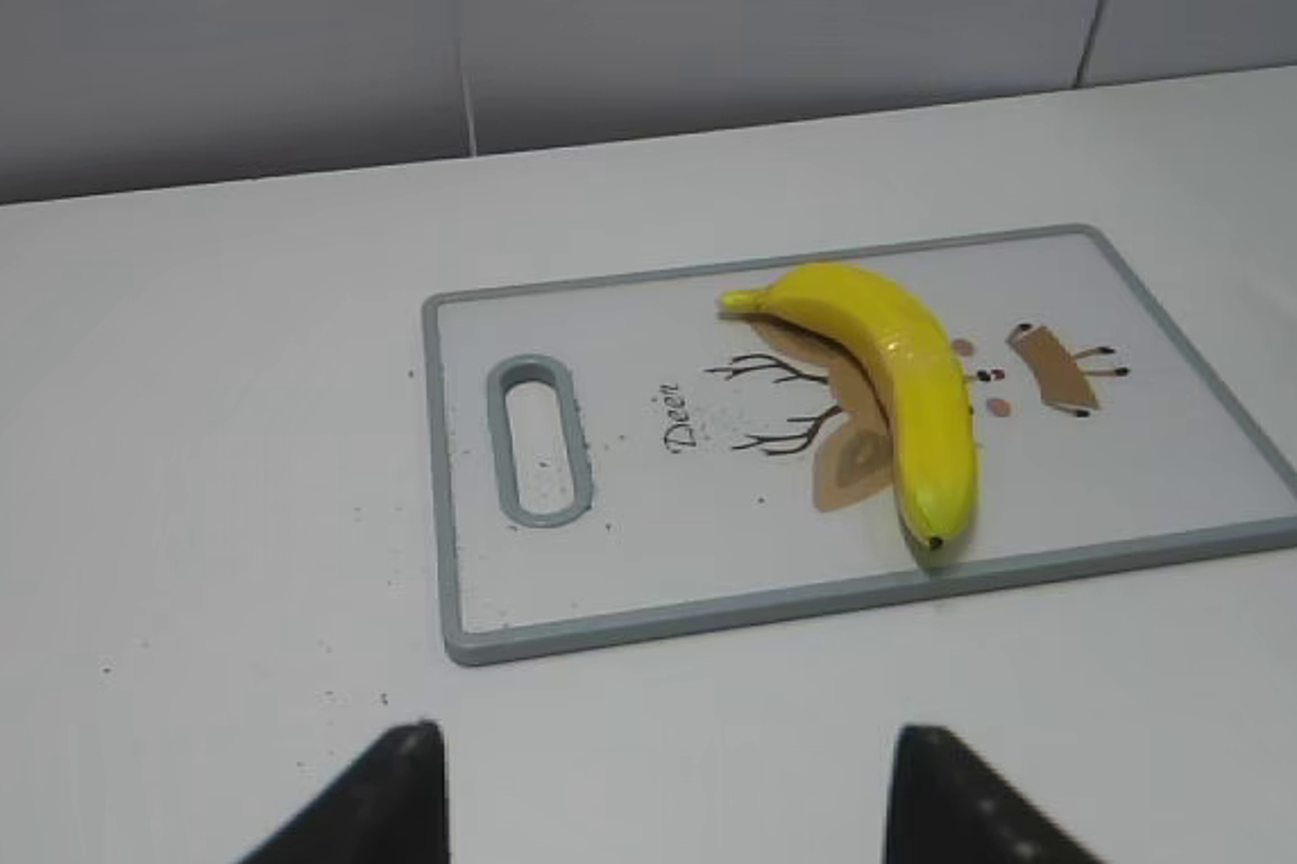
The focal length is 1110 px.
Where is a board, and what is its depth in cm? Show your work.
Position in the image: (710, 493)
Endpoints: (433, 483), (1211, 370)
Apparent size = √((1211 − 433)² + (483 − 370)²) = 786 px
Actual size ≈ 36.3 cm
Distance = focal length × actual size ÷ apparent size = 1110 × 36.3 ÷ 786 = 51.3 cm
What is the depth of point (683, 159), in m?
0.661
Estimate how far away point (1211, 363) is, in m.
0.538
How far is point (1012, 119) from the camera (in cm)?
69.4
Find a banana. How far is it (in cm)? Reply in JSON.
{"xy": [846, 305], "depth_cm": 51.3}
